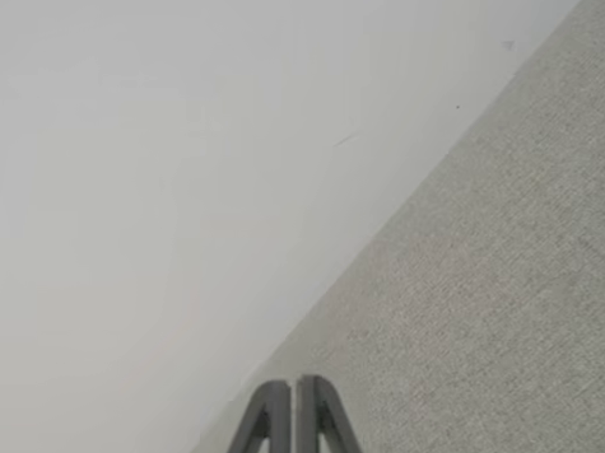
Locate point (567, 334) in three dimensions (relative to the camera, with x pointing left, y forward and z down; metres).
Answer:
(-0.096, 0.228, 0.039)

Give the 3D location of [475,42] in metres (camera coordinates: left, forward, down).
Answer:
(-0.153, 0.576, -0.161)

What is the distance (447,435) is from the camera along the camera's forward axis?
24.5 centimetres

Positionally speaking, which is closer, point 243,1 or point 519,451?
point 519,451

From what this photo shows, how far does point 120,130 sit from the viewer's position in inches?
21.20

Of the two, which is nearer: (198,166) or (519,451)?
(519,451)

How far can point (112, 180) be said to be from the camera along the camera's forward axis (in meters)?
0.545

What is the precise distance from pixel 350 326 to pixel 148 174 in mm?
265

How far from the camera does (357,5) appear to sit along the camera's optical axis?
0.556 metres

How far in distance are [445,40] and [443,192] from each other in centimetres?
25.1

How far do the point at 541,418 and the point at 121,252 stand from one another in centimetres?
42.5

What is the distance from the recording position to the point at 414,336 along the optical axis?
1.000 ft

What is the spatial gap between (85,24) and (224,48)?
4.49 inches

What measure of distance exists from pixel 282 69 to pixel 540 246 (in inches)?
13.58

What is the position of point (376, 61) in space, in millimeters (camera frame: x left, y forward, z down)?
(-66, 571, -144)

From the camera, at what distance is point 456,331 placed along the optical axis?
280 millimetres

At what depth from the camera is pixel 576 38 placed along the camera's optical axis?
0.360m

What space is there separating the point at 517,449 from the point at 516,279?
0.080 meters

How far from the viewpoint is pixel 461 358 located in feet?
0.871

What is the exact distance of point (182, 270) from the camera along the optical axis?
57.3 cm
